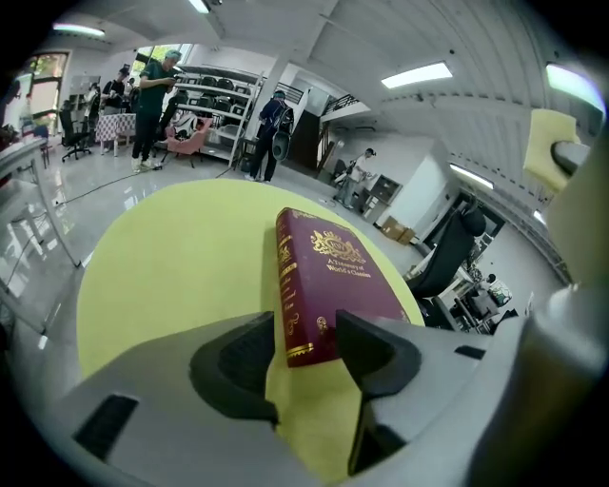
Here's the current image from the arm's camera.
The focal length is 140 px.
From the camera, how far is the book located at (328, 271)?
Its depth is about 0.5 feet.

The point at (402, 149) is it farther from camera than the point at (297, 113)? Yes or no?
no

How much distance separates the camera from the point at (363, 215)?
Roughly 12.0 feet.

